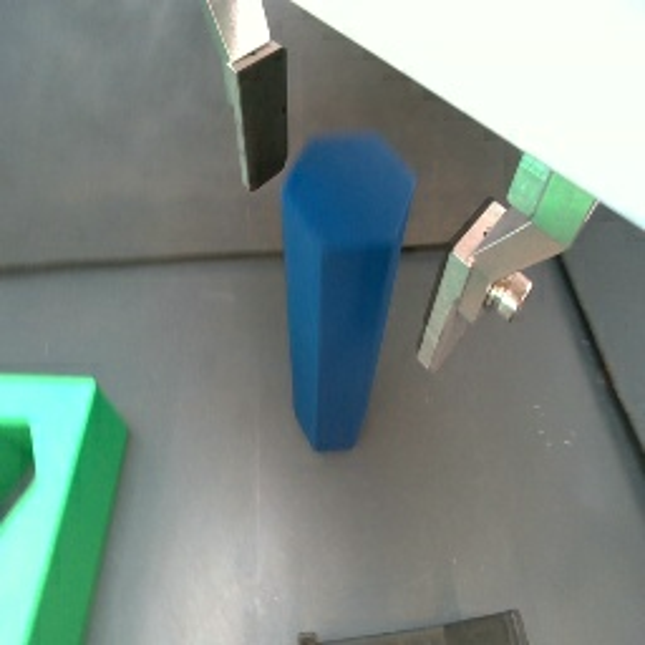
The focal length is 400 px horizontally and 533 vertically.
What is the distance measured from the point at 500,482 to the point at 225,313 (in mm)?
211

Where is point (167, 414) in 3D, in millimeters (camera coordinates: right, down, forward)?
(-100, 46, 268)

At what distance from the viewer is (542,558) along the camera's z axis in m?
0.23

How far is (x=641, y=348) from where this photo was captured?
10.39 inches

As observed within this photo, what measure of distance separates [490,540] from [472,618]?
0.152 ft

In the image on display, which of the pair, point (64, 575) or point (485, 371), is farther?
point (485, 371)

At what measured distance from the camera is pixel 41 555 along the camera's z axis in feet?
0.60

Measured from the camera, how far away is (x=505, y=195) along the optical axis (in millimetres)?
322

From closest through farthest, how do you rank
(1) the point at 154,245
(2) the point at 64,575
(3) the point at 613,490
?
(2) the point at 64,575 < (3) the point at 613,490 < (1) the point at 154,245

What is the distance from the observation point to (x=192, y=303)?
1.007 ft

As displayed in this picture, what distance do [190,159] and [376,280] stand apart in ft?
0.71

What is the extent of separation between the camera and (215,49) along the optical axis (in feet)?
0.95

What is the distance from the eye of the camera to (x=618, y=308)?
0.28 metres

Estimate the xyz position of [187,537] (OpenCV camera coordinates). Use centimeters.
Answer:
(-7.6, 9.5, 23.5)

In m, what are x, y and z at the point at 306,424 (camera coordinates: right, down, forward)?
(-0.005, 0.046, 0.245)

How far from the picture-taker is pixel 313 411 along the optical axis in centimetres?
21.8

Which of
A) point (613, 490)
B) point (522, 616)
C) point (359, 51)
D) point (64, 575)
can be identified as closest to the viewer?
point (64, 575)

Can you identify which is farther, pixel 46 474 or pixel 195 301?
pixel 195 301

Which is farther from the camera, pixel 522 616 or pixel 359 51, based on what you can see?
pixel 359 51

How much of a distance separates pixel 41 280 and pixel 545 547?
1.276 ft

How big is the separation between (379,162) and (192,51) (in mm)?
208

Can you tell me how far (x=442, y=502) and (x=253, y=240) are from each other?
0.655ft

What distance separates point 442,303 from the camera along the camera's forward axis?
0.12 m
